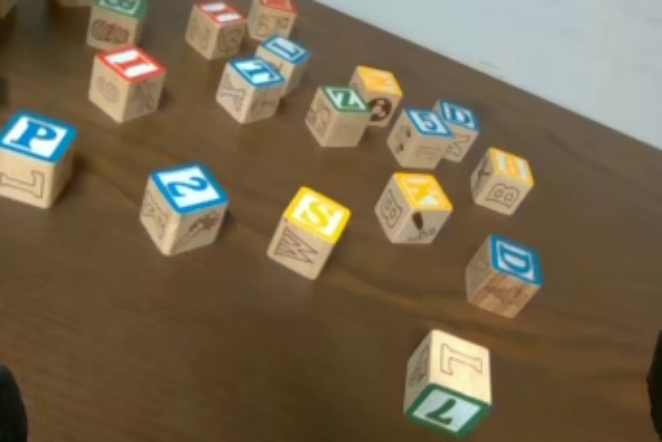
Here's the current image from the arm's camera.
**If my eyes are on the yellow-faced cube at column 315, row 219 and I'm where the camera is, should I glance right or left to spot the pale-sided cube at column 448, row 388?**
right

**If a strip of tape covers one side edge of the picture far enough to hide the yellow-faced cube at column 315, row 219 but not the pale-sided cube at column 448, row 388, which edge is it on: left or right?**
left

**In standard image coordinates, where y grows downward, which of the yellow-faced cube at column 315, row 219 or the pale-sided cube at column 448, row 388 has the larger y value?**
the pale-sided cube

**Suppose the image is a map with north at the bottom. Is the yellow-faced cube at column 315, row 219 north of the pale-sided cube at column 448, row 388?**
no

